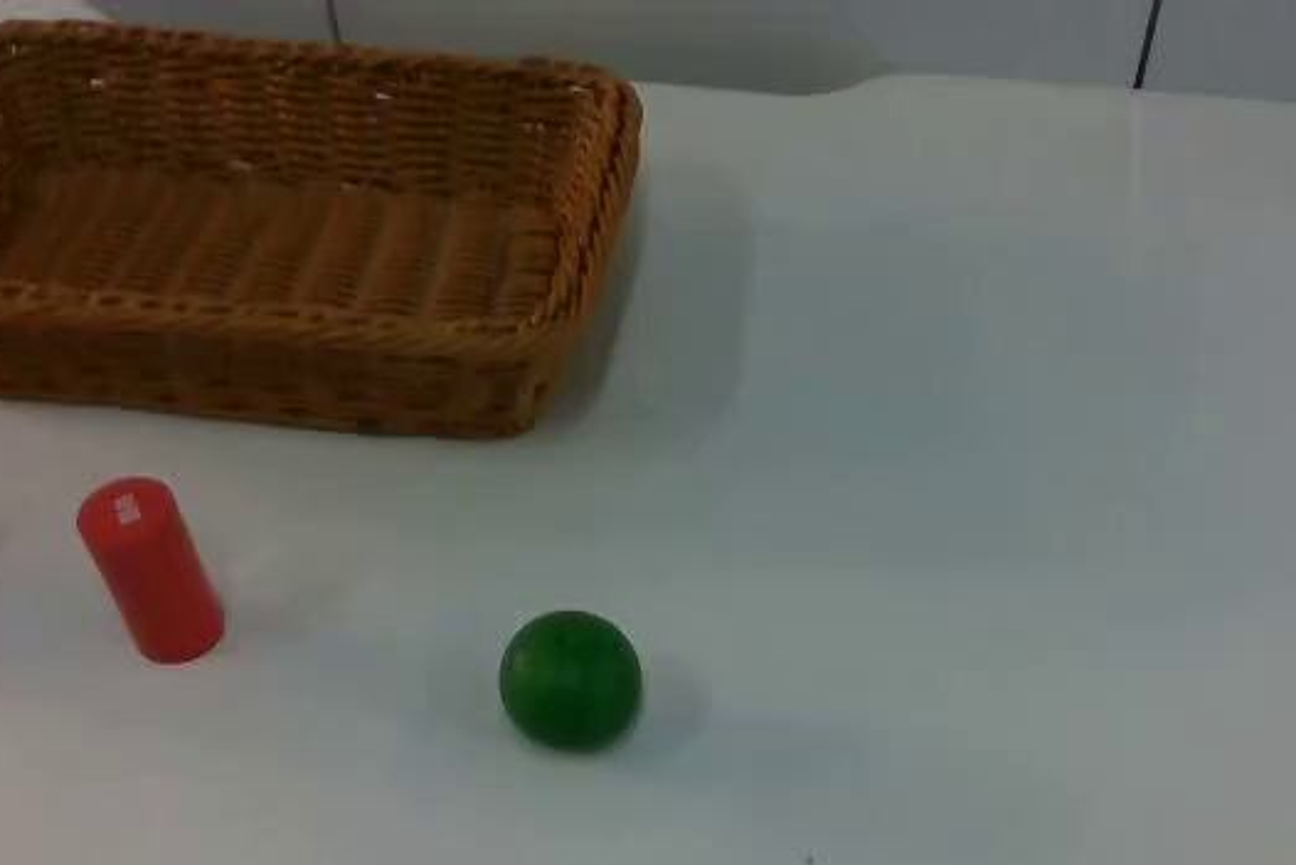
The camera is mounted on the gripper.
Side to side, the width of the ball is about 0.042 m.
Side to side, the width of the cylinder is about 0.029 m.
The distance from the camera to the basket comes out to 0.653 m.
